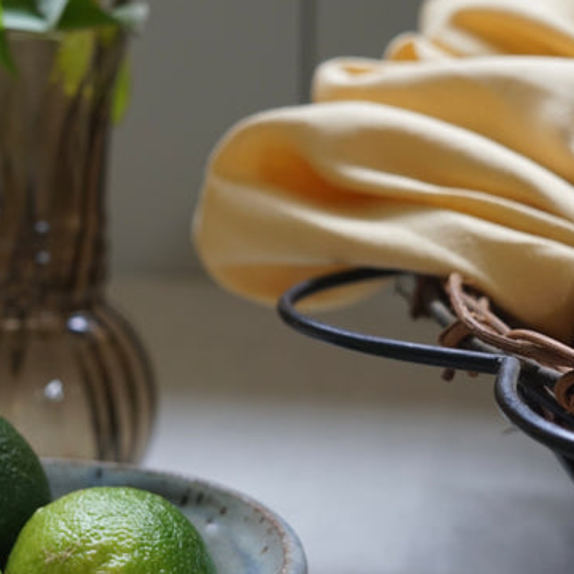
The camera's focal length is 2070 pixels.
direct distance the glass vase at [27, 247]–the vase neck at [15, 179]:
2.5 centimeters
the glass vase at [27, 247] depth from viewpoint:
72.1 centimeters
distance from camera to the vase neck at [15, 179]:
71.4 centimeters
